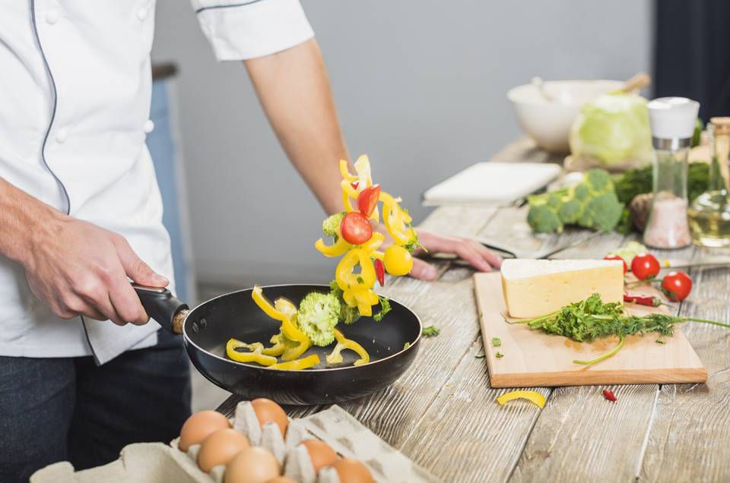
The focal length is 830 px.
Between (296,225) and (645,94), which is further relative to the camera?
(296,225)

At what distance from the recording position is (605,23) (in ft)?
10.3

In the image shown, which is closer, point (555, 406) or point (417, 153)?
point (555, 406)

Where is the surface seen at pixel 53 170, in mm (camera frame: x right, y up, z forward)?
(-431, 98, 1144)

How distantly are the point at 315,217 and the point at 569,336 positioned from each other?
9.38ft

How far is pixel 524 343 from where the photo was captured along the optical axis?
111 centimetres

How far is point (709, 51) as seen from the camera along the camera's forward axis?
2.95m

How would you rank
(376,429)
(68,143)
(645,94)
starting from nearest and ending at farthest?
1. (376,429)
2. (68,143)
3. (645,94)

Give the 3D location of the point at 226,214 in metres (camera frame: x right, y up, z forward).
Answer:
(-0.68, 0.13, 4.07)

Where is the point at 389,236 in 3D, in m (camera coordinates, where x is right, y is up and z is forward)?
(0.04, 0.01, 1.40)

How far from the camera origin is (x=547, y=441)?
2.97 ft

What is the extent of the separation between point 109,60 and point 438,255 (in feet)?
2.23

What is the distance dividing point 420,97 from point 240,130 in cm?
90

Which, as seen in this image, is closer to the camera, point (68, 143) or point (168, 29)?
point (68, 143)

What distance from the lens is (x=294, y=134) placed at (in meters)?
1.45

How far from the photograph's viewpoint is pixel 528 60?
3.33 m

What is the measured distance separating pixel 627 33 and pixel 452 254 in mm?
1965

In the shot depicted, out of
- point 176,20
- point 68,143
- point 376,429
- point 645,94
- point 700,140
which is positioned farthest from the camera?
point 176,20

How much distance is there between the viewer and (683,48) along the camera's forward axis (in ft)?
9.75

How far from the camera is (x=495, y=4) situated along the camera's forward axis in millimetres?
3332

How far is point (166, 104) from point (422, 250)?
6.27 feet

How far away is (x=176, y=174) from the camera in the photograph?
323cm

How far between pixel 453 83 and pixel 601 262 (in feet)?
8.01
